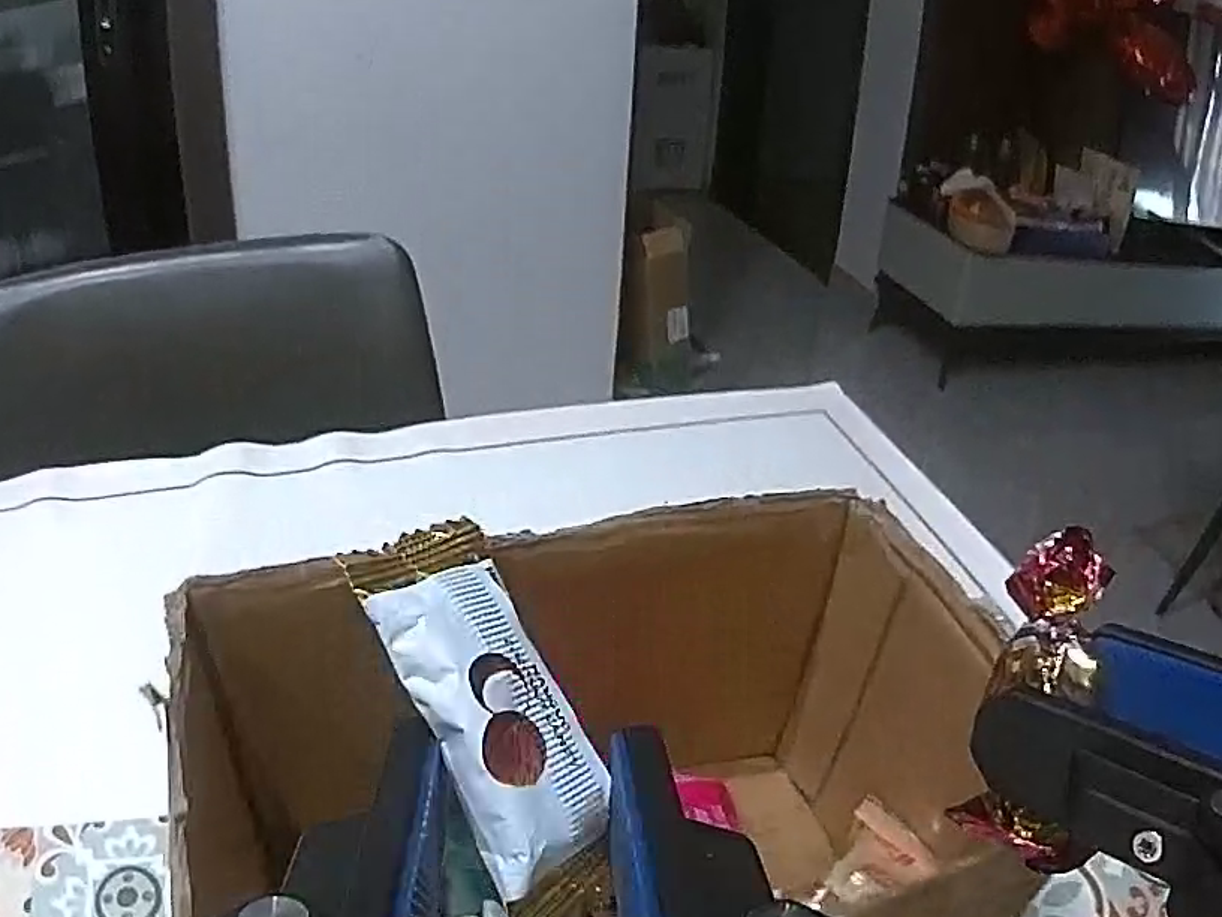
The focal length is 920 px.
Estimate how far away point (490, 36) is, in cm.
117.6
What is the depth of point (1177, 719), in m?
0.12
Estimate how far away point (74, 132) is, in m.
1.19
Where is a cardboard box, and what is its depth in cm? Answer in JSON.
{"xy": [656, 321], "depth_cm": 154.3}
